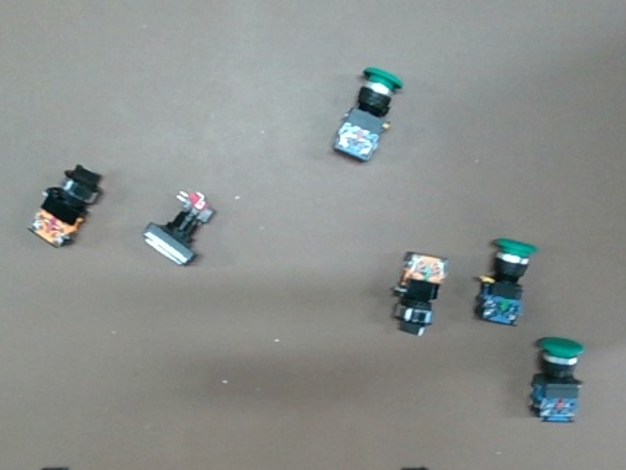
The range from the camera to pixel [19, 224] is fifty-three centimetres.
By my estimate, pixel [94, 403] is fifty-four centimetres from the camera.
A straight line from pixel [244, 72] to pixel [94, 403] would be thirty-six centimetres long.
The z-distance from the camera to pixel [207, 121] is fifty-three centimetres.
A straight line from pixel [19, 224] to pixel [288, 142] would be twenty-seven centimetres long.
The vector from pixel [92, 200] to pixel [207, 121] has a length of thirteen centimetres.
The distance between the lens and pixel [244, 72] is fifty-three centimetres.
The range from the camera to pixel [288, 142] is fifty-four centimetres.
